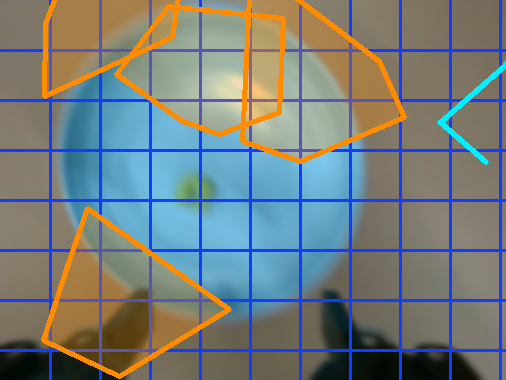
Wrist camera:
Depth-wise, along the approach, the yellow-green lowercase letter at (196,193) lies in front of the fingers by 5.8 cm.
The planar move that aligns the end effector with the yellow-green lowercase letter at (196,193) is 3.1 cm left and 5.8 cm up.
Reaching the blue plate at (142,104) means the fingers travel 6.7 cm left, 11.9 cm up and 5.6 cm forward.
